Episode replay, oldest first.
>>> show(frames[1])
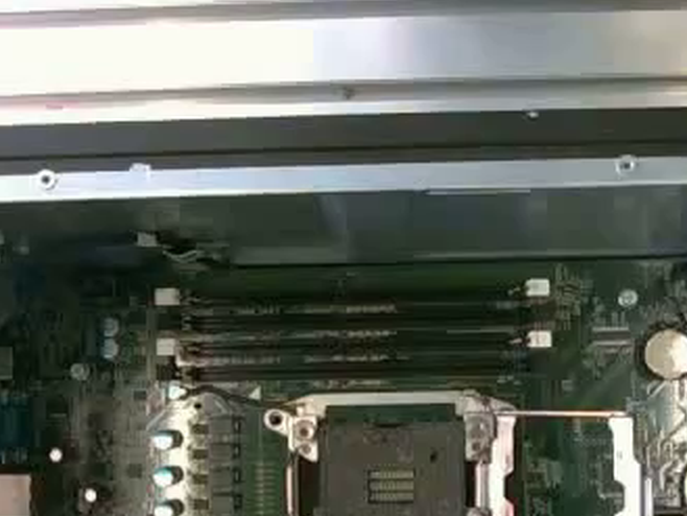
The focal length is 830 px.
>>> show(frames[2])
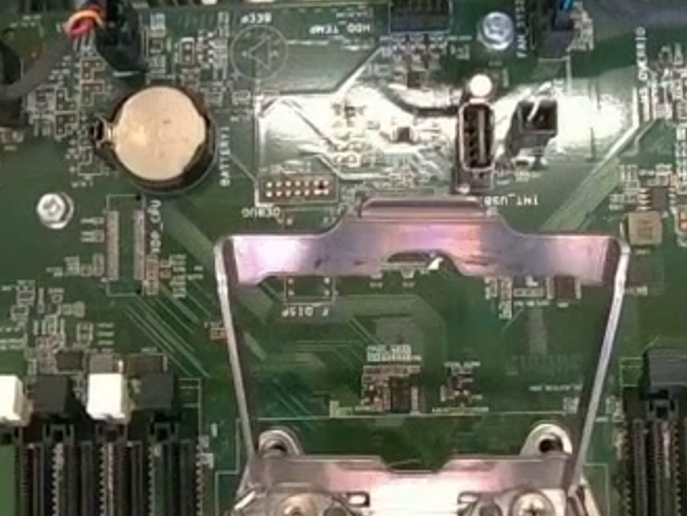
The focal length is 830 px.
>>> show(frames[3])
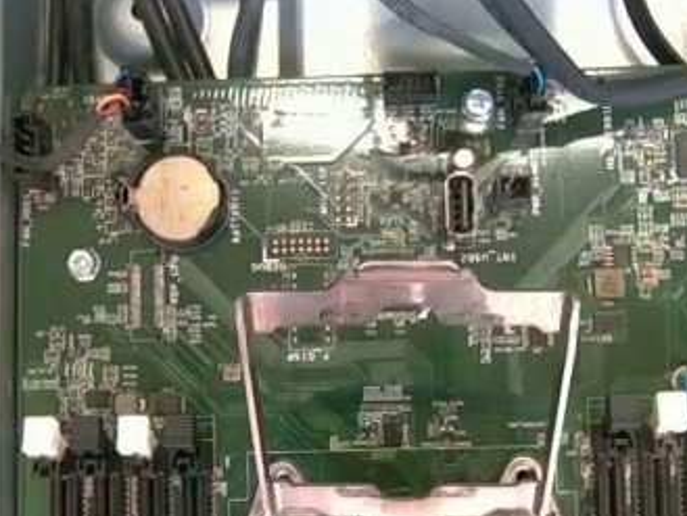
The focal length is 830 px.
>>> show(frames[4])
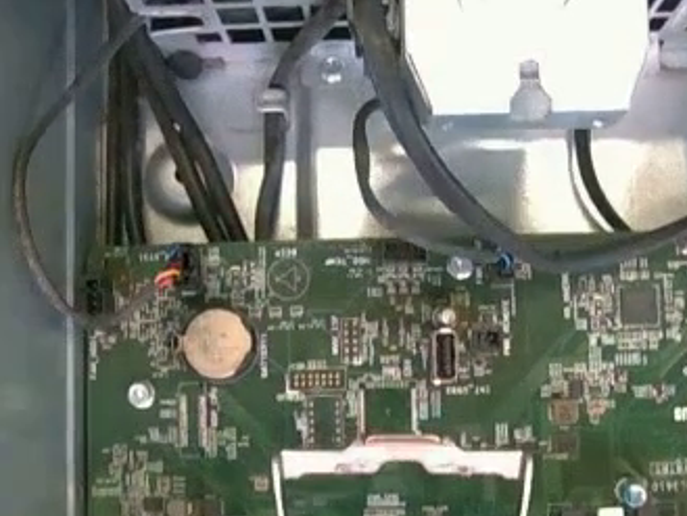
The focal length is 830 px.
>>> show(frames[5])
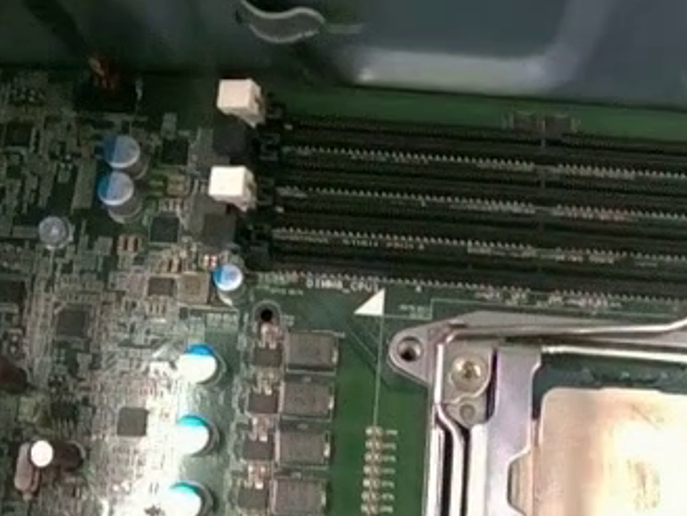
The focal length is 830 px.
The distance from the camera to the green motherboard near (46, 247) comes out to 7.5 inches.
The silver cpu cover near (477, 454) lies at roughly 6.6 inches from the camera.
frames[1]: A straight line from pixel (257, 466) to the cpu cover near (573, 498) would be 5.1 inches long.
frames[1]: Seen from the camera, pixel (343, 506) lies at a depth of 12.8 inches.
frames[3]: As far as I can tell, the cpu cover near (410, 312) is 7.6 inches from the camera.
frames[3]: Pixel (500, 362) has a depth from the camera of 7.5 inches.
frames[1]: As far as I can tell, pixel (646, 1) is 15.0 inches from the camera.
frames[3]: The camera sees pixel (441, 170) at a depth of 7.8 inches.
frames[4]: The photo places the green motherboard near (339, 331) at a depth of 9.5 inches.
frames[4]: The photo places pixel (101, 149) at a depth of 10.5 inches.
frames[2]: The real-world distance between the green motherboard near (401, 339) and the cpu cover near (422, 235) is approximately 0.9 inches.
